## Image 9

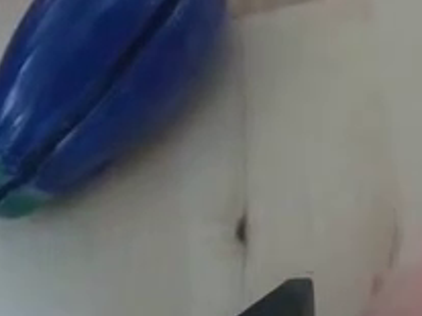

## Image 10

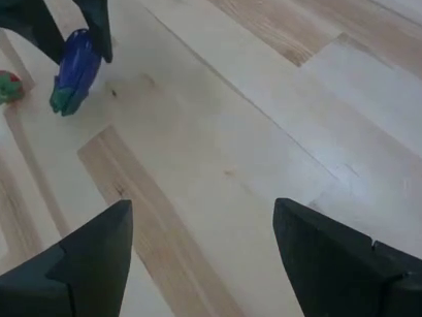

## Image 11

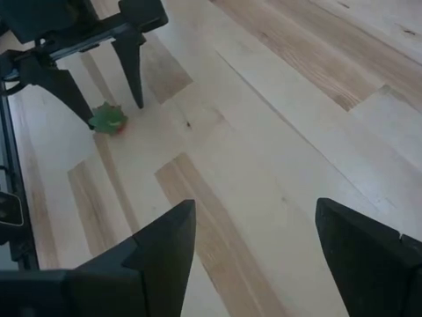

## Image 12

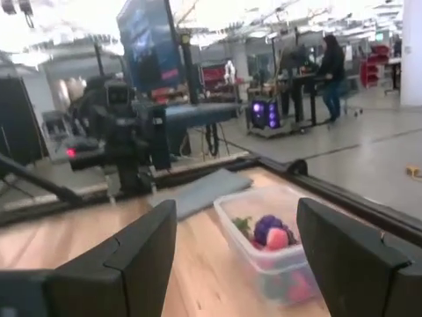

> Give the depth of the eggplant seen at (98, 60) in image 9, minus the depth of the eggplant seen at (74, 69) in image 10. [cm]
-13.2 centimeters
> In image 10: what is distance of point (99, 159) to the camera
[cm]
27.0 centimeters
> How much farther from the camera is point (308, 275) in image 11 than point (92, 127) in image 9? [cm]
6.2 centimeters
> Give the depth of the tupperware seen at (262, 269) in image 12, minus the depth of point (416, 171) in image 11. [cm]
9.9 centimeters
